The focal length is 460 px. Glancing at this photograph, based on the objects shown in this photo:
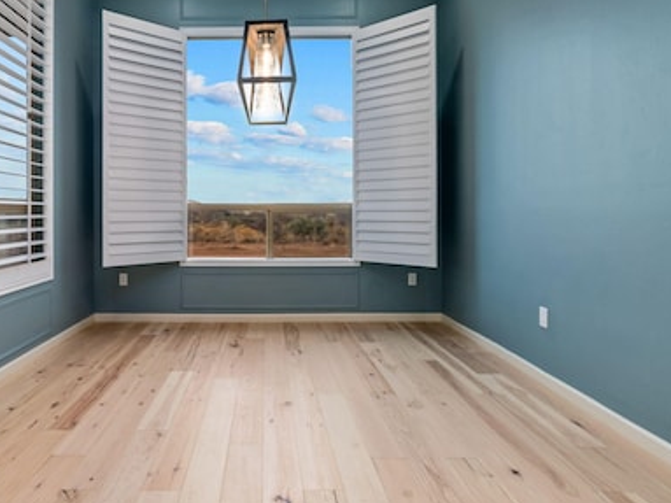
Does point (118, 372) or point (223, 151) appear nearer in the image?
point (118, 372)

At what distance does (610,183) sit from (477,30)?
1.81 metres

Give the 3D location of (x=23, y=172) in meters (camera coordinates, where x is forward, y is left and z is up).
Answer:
(2.66, 2.01, 0.50)

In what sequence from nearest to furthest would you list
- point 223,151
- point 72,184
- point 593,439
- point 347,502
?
point 347,502 → point 593,439 → point 72,184 → point 223,151

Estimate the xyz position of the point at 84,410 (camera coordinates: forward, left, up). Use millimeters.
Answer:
(2252, 1285, -812)

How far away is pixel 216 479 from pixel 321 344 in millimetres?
1902

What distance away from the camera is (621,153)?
2349 millimetres

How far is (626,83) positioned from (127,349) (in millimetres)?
3340

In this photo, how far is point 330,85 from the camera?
463 cm

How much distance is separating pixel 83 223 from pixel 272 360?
204 cm

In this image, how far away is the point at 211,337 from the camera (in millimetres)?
3677

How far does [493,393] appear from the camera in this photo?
2.83 metres

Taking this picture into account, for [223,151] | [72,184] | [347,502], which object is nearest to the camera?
[347,502]

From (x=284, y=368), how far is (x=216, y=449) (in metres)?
1.07

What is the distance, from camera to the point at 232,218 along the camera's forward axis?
14.2ft

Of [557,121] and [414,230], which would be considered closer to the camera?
[557,121]

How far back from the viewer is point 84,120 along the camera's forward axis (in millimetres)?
3623

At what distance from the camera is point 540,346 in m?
3.03

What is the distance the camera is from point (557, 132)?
2783 mm

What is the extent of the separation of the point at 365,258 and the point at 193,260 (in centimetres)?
156

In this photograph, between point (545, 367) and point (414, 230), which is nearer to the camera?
point (545, 367)

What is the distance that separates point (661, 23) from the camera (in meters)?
2.09

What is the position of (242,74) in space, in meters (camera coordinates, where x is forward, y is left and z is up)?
(2.31, 0.49, 0.93)
